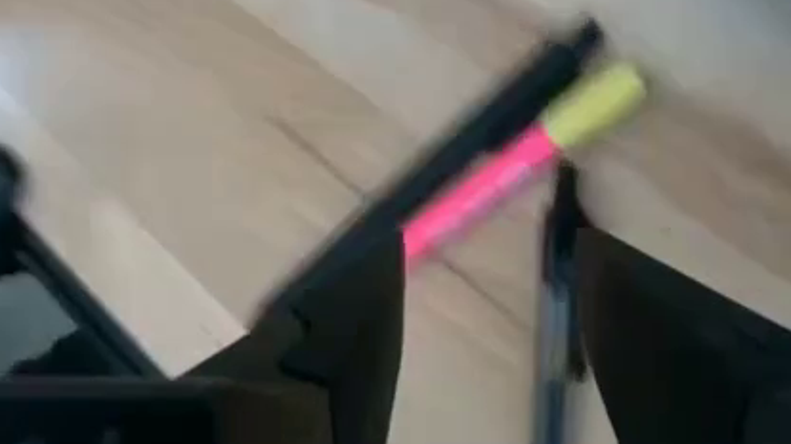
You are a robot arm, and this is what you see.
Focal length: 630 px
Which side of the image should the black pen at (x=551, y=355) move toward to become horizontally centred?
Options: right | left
left
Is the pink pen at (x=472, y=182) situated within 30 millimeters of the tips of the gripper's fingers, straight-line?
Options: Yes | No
No
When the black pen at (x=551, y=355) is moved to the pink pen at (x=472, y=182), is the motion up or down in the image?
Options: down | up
up
